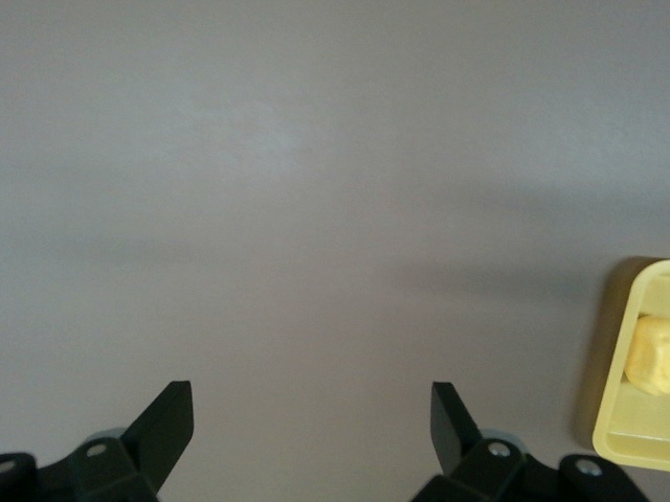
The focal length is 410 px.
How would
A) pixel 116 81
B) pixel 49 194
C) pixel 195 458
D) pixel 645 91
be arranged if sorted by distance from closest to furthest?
pixel 645 91, pixel 116 81, pixel 49 194, pixel 195 458

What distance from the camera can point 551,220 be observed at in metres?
0.46

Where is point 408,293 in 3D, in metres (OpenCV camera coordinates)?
(0.087, 0.047, 0.499)

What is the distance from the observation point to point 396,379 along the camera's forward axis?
52.1cm

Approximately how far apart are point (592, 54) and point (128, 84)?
521 mm

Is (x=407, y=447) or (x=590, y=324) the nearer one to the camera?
(x=590, y=324)

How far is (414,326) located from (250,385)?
0.23 m

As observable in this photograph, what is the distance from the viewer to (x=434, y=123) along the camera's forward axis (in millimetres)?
456

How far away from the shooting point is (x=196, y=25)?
0.46 m

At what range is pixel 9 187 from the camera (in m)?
0.53

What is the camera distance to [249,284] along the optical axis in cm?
51.9

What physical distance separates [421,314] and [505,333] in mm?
104

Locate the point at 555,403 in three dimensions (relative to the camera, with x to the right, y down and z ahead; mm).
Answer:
(272, 185, 503)

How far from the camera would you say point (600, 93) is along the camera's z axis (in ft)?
1.41

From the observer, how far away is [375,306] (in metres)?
0.51

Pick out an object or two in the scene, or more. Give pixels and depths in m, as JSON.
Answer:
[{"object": "potato", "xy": [650, 356], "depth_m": 0.441}]

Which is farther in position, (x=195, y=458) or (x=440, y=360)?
(x=195, y=458)

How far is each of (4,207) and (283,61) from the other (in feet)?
1.37
